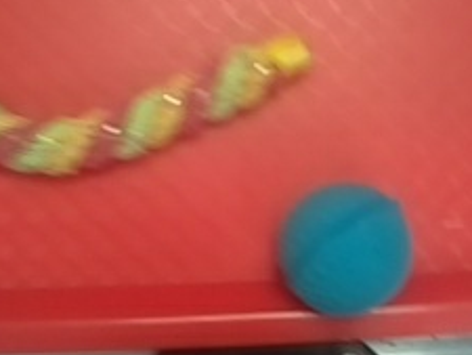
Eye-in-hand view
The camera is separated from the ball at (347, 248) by 19.2 centimetres.
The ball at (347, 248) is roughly 3.8 centimetres across.
